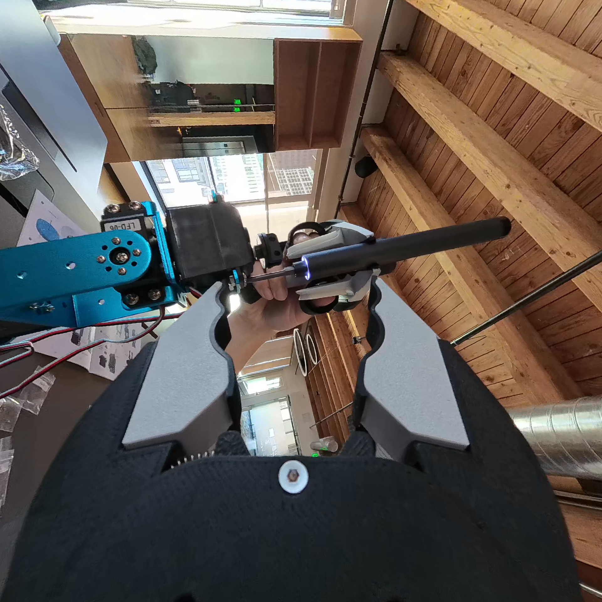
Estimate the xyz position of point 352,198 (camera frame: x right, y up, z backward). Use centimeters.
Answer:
(87.0, 172.7, -426.0)

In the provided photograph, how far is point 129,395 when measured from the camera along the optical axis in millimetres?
71

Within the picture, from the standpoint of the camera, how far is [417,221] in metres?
2.553

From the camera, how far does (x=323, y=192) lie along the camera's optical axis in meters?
4.031

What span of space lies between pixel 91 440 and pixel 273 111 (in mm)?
3269

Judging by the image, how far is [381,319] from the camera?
9.9 cm

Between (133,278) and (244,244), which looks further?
(244,244)

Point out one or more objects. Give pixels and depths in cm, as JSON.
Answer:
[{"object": "black servo", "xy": [208, 241], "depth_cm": 13.9}, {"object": "blue bracket", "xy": [65, 270], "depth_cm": 10.7}, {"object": "screwdriver", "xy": [400, 247], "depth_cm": 16.8}]

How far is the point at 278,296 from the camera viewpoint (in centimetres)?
24.7

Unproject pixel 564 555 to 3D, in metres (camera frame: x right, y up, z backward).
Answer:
(0.045, -0.044, -0.043)

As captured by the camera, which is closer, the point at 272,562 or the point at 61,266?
the point at 272,562

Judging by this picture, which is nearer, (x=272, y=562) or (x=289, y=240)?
(x=272, y=562)

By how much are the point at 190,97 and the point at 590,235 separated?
320.0cm

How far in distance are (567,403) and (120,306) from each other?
1922mm

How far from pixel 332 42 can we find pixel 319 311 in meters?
3.369

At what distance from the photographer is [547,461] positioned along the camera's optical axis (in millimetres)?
1318

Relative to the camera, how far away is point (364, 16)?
2385mm

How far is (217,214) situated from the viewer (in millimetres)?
143
